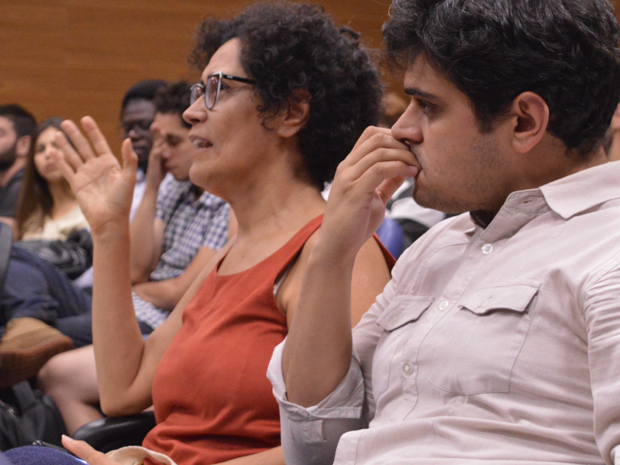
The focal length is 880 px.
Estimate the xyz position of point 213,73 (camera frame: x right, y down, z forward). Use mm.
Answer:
(-200, -329, 1802)

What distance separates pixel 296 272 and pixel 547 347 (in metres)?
0.62

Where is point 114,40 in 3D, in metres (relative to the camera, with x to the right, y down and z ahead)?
(-1.37, -1.34, 6.09)

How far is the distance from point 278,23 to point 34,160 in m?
3.06

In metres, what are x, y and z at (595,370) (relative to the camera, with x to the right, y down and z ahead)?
(0.32, 0.15, 0.98)

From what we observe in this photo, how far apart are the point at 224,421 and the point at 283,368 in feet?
0.72

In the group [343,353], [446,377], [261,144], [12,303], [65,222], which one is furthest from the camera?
[65,222]

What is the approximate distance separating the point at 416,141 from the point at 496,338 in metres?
0.34

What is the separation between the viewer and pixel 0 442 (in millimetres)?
2538

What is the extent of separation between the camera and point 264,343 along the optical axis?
1545mm

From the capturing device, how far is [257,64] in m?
1.78

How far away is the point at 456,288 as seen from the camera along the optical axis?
3.96 ft

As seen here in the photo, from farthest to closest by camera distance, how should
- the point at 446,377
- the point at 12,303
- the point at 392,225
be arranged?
the point at 12,303 → the point at 392,225 → the point at 446,377

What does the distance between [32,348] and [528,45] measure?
6.80 ft

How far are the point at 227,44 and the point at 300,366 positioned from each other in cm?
82

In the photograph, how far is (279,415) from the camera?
1.51 metres

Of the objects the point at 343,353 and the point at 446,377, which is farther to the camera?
the point at 343,353

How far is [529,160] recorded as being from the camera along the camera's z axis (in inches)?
47.4

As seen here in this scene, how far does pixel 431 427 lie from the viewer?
112 cm

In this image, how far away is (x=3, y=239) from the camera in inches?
108

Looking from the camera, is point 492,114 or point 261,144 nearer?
point 492,114

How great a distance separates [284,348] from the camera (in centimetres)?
138

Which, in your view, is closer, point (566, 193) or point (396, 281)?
point (566, 193)
